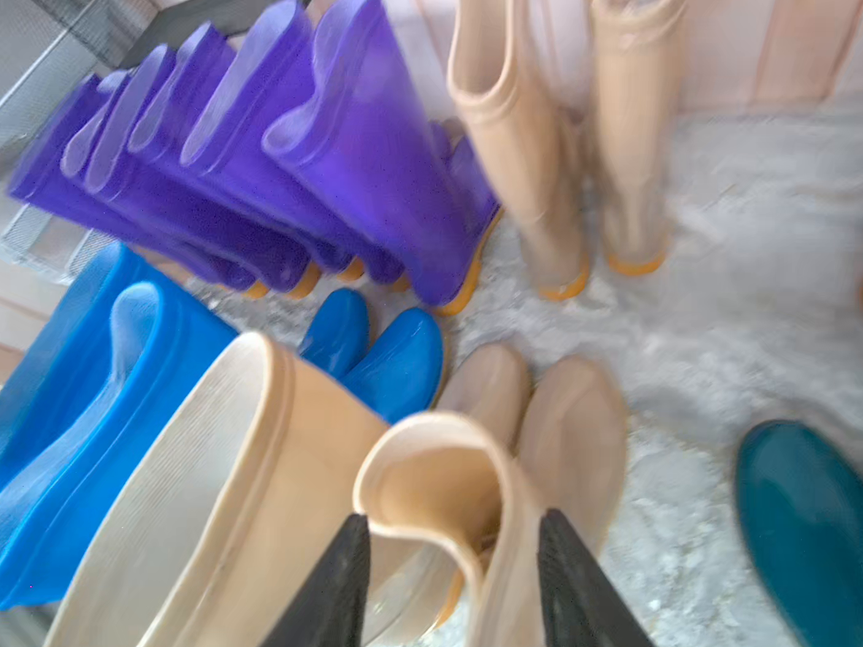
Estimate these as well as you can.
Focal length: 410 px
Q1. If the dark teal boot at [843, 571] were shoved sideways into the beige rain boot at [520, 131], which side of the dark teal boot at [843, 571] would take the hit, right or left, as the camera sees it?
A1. left

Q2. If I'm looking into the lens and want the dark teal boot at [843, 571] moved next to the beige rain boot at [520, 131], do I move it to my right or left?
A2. right

